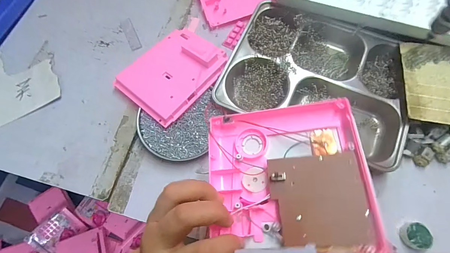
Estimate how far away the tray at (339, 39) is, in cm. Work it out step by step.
Endpoints: (229, 57), (408, 129)
Actual size ≈ 30.8 cm
Size in pixels = sqrt((408 - 229)^2 + (129 - 57)^2) = 193 px
Focal length ≈ 260 px
Depth = focal length * actual size / size in pixels = 260 * 30.8 / 193 = 41.5 cm
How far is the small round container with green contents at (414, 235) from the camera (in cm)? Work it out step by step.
Endpoints: (399, 235), (432, 235)
Actual size ≈ 4.5 cm
Size in pixels = 432 - 399 = 33 px
Depth = focal length * actual size / size in pixels = 260 * 4.5 / 33 = 35.5 cm
